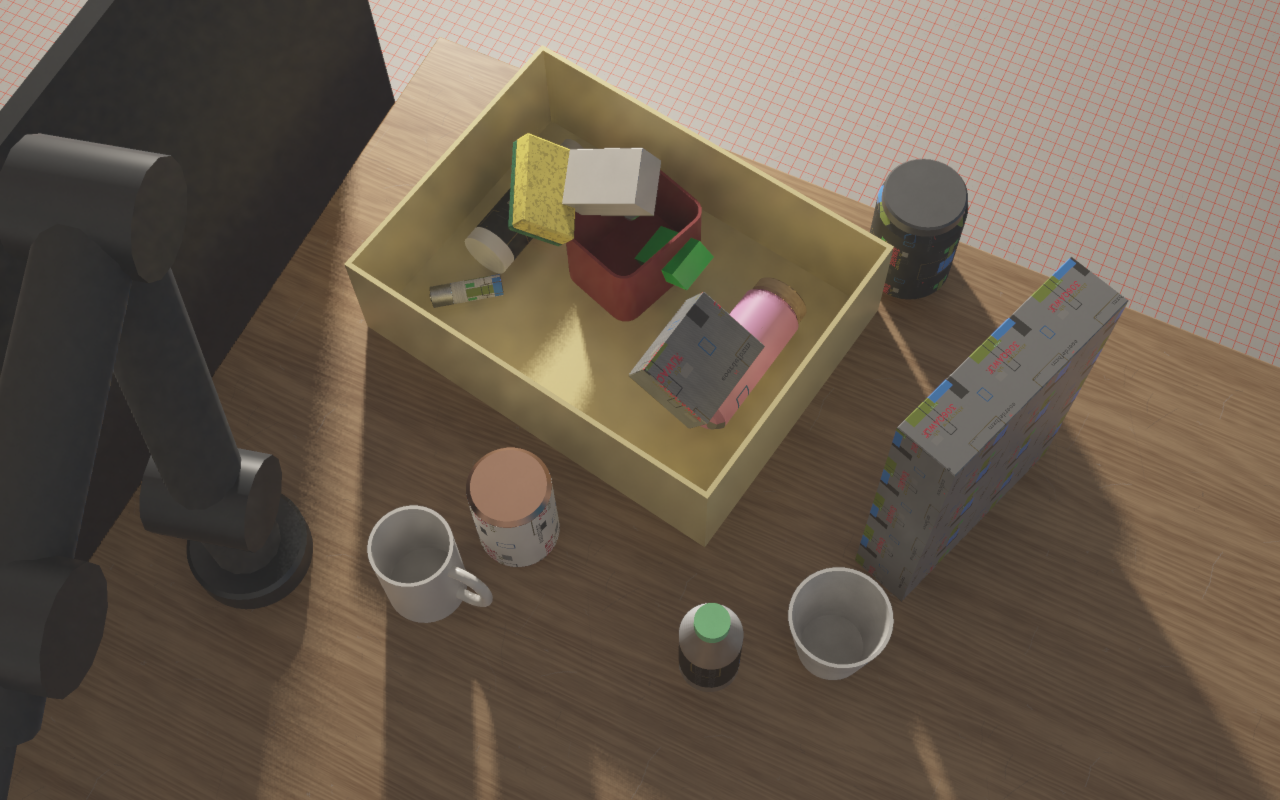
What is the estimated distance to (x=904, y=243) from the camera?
1.441m

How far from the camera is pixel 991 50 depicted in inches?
99.93

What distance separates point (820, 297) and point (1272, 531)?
469 mm

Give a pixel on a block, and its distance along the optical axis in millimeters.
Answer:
[682, 262], 1479 millimeters

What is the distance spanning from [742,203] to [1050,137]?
1.113 m

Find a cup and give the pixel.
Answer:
[839, 622]

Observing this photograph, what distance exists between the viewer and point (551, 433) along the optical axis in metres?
1.443

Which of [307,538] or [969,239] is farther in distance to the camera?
[969,239]

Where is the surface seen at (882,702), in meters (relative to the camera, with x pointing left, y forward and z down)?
(-0.211, 1.365, 0.264)

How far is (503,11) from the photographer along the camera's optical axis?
259.0 cm

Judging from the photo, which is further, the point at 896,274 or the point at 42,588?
the point at 896,274

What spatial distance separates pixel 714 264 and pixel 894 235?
19.6 centimetres

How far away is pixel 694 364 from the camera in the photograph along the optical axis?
1.378 m

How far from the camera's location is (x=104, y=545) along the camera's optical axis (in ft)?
4.726

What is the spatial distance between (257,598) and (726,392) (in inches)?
17.85

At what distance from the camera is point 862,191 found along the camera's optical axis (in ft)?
7.966

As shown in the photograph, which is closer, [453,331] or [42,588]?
[42,588]

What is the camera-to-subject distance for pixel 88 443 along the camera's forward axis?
3.126 feet

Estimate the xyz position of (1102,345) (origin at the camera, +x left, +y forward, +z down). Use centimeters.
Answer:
(-37.1, 125.7, -4.4)
